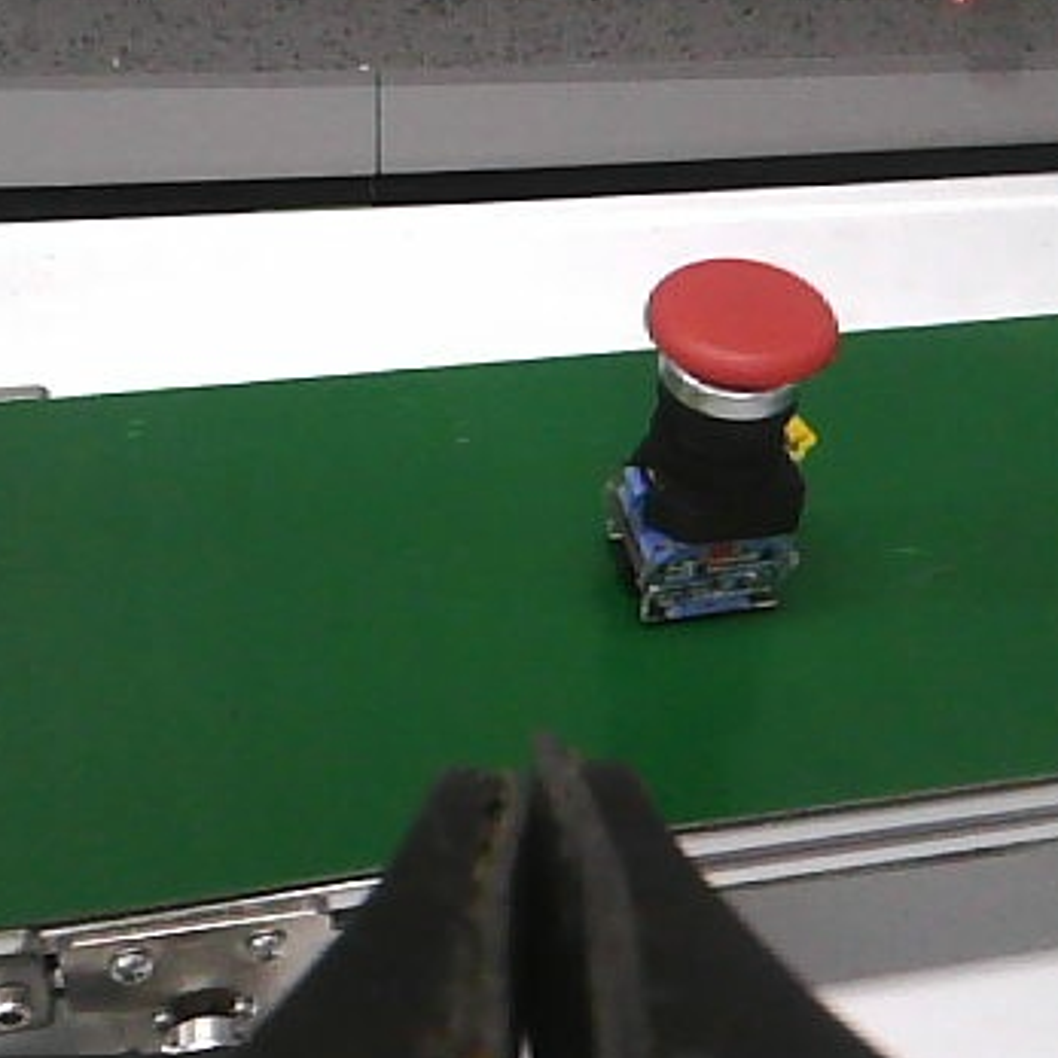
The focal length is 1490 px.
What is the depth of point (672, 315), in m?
0.281
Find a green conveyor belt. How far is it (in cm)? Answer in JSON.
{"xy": [114, 650], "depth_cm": 31.9}
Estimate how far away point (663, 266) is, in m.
0.550
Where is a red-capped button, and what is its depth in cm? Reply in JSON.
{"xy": [739, 321], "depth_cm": 28.0}
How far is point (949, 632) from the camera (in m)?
0.335
